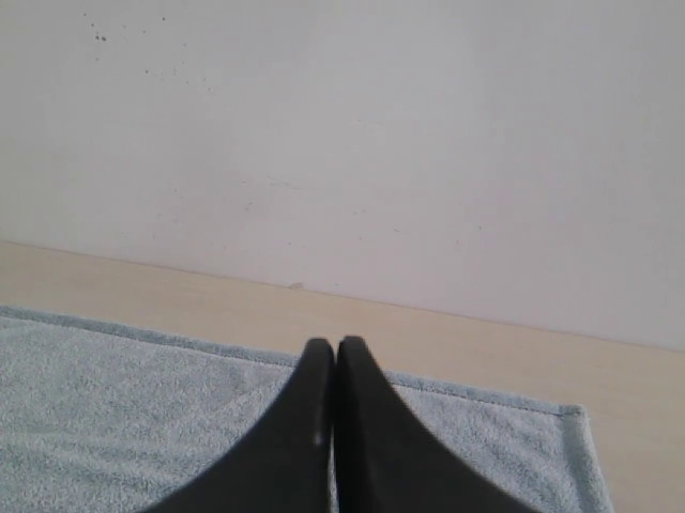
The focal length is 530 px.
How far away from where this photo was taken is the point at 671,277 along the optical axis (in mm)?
617

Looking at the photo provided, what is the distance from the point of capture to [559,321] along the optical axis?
2.177ft

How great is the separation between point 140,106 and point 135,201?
0.14 m

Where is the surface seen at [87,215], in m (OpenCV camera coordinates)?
(-0.371, -0.029, 0.778)

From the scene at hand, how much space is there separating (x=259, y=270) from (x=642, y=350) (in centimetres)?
49.5

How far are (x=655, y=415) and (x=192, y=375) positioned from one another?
452 millimetres

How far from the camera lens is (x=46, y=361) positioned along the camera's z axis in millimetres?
528

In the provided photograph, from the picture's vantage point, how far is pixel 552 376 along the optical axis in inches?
22.31

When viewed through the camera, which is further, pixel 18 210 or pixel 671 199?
pixel 18 210

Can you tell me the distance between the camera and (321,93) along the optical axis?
638mm

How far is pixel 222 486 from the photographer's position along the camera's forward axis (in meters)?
0.06

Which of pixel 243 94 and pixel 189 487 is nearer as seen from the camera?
pixel 189 487

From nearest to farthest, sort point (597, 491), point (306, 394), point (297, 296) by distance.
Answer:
point (306, 394)
point (597, 491)
point (297, 296)

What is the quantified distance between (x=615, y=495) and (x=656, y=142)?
0.37 m

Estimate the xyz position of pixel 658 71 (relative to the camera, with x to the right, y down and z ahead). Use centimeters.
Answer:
(33.0, -17.0, 55.2)

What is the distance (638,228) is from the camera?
608mm

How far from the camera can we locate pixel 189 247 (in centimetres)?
75.6
